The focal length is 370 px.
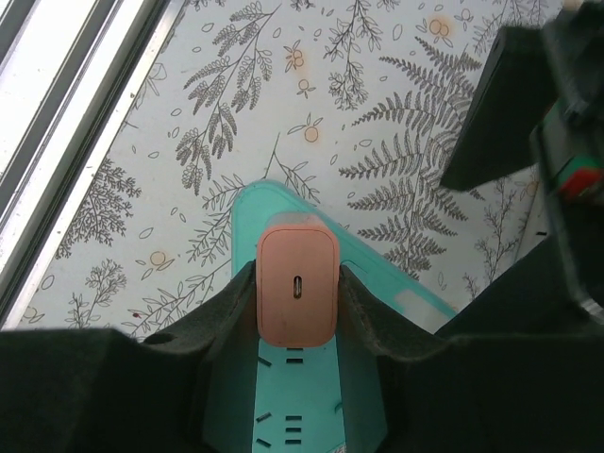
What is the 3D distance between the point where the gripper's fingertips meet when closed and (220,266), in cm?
6.8

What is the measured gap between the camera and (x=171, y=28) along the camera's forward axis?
0.623 feet

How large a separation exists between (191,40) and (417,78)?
0.13m

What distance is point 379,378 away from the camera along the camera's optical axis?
0.05 meters

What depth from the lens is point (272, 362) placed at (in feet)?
0.56

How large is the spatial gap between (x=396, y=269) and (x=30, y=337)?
0.689 ft

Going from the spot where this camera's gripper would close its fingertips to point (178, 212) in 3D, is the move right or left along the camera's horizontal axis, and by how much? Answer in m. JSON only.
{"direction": "left", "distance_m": 0.064}

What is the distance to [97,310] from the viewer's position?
186 millimetres

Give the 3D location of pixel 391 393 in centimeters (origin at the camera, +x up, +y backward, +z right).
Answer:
(-2.5, -5.4, 1.3)

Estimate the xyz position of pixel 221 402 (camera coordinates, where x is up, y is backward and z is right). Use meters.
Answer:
(-0.030, -0.063, -0.014)

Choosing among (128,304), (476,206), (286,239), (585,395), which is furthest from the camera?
(476,206)

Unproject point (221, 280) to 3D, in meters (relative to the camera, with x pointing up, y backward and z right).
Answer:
(-0.030, -0.201, -0.045)

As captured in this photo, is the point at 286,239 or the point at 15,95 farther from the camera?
the point at 15,95

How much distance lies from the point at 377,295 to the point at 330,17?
16.4 centimetres

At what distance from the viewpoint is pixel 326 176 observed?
0.21 metres

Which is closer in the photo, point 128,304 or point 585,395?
point 585,395

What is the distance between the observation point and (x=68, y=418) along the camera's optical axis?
1.19 inches

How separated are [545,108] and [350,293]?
124 millimetres

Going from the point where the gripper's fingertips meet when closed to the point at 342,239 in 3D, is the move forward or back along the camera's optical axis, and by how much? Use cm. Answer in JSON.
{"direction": "forward", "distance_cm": 6.5}

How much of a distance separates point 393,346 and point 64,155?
182 mm

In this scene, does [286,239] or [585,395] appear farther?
[286,239]

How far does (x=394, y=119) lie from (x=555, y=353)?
0.679 feet

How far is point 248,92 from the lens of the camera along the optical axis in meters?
0.20

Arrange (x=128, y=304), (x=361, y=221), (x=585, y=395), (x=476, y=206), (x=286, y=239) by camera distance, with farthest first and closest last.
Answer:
(x=476, y=206), (x=361, y=221), (x=128, y=304), (x=286, y=239), (x=585, y=395)

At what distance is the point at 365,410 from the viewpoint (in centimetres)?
6.3

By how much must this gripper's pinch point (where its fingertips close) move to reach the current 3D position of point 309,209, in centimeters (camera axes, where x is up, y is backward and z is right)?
(2.7, -4.7, 0.4)

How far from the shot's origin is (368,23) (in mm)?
217
